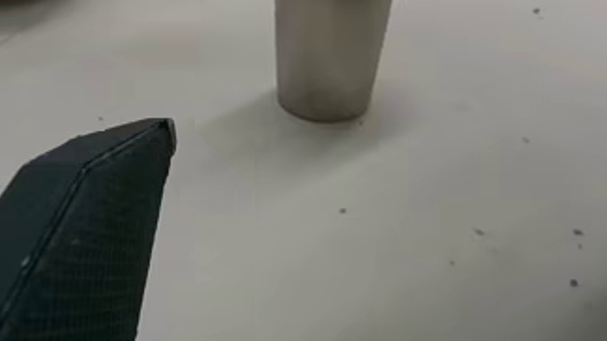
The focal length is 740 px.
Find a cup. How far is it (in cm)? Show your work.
Pixel: (332, 17)
Edges: (275, 5), (384, 30)
Span in pixels = sqrt((384 - 275)**2 + (30 - 5)**2) = 112 px
Physical span ~ 5.1 cm
Depth = focal length * physical span / span in pixels = 740 * 5.1 / 112 = 33.7 cm
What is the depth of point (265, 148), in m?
0.329
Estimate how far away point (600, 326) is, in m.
0.260
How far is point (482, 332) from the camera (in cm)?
25.1
